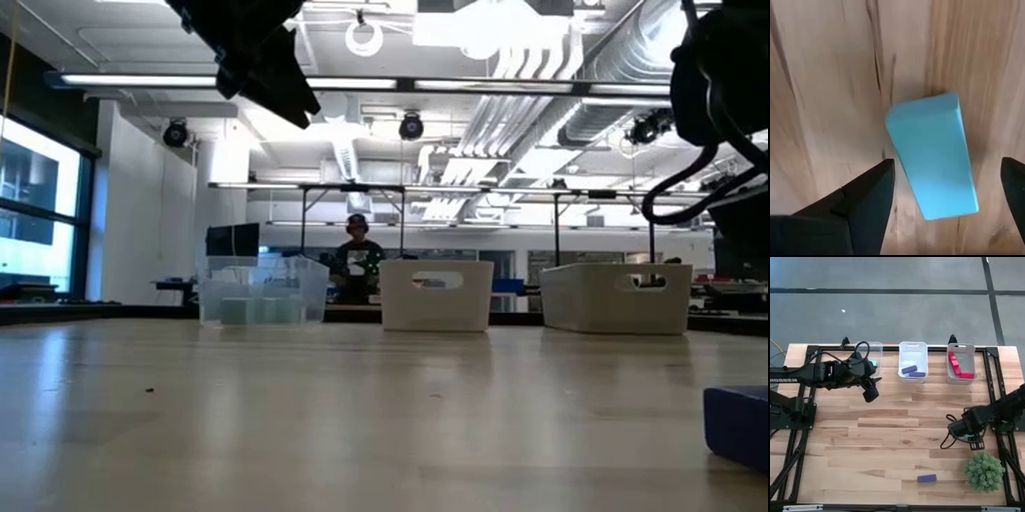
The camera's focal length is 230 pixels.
**How far from the camera would you say the teal block @ [931, 157] is? A rough figure will do.**
9 cm

**Measure the sideways offset of the teal block @ [931, 157] from the jaws. A rough figure will do.**
left: 1 cm

